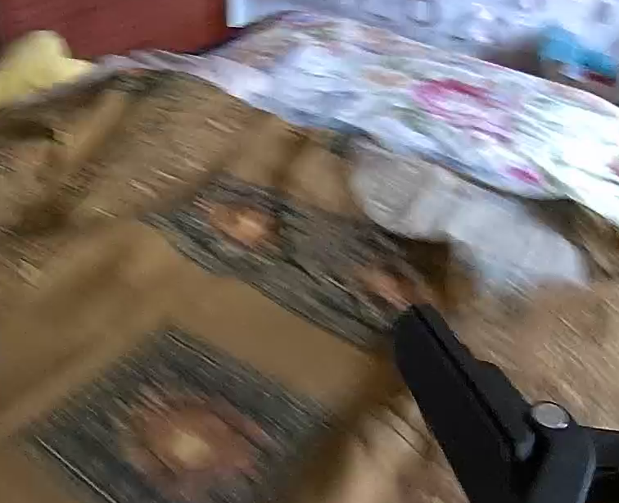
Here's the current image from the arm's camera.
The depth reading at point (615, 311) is 31.8cm.
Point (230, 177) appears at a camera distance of 38.6cm.
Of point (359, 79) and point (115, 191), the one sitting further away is point (359, 79).
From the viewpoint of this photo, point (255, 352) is 27.3cm away.
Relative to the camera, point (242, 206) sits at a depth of 36.3cm.
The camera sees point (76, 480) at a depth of 19.9cm.
